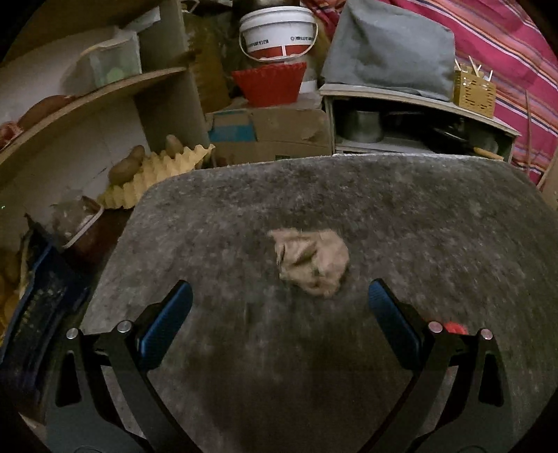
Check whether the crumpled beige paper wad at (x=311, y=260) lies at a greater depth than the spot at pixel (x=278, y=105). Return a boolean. False
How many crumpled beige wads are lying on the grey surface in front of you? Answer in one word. One
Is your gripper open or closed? Your gripper is open.
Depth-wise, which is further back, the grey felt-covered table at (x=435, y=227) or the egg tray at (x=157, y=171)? The egg tray.
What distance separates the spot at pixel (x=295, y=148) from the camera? 552 millimetres.
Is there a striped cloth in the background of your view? Yes, there is a striped pinkish-red cloth in the background.
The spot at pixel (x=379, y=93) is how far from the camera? 498 millimetres.
